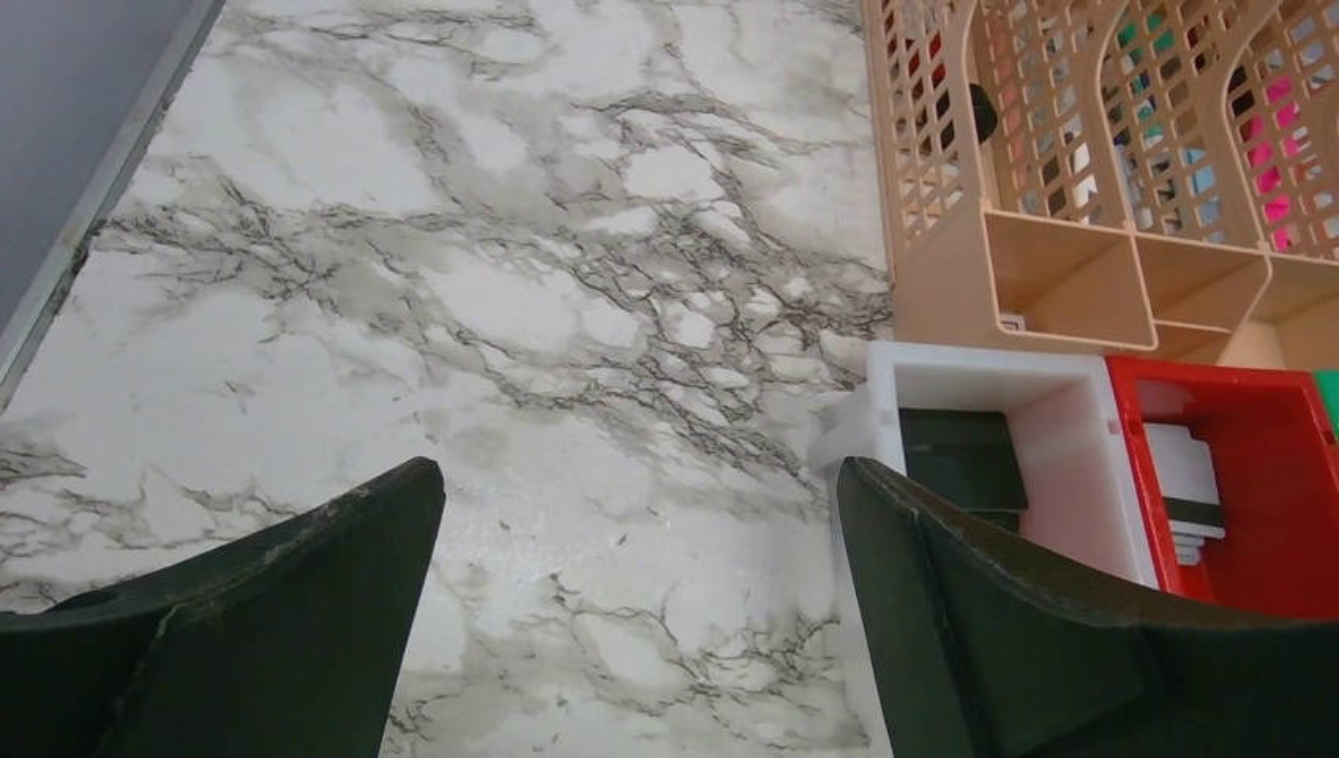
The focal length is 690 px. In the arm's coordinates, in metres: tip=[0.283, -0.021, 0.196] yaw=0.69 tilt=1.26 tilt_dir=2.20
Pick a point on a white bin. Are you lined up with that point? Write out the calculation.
White bin: pixel (965, 371)
Going straight down, the gripper lands at: (579, 574)
Offset right in the picture: about 0.162 m
Offset up in the picture: about 0.082 m
Picture right, in the arm's axes = (cos(yaw), sin(yaw)) = (cos(0.69), sin(0.69)) = (0.771, 0.637)
Picture up, in the arm's axes = (-sin(yaw), cos(yaw)) = (-0.637, 0.771)
Move = offset right * picture right + offset up * picture up = 0.162 * (0.771, 0.637) + 0.082 * (-0.637, 0.771) = (0.073, 0.166) m
Goal = tip + move = (0.283, -0.021) + (0.073, 0.166) = (0.356, 0.145) m
Length of the move = sqrt(0.073^2 + 0.166^2) = 0.181 m
Lined up (within 0.02 m)? 0.181 >= 0.02, so no
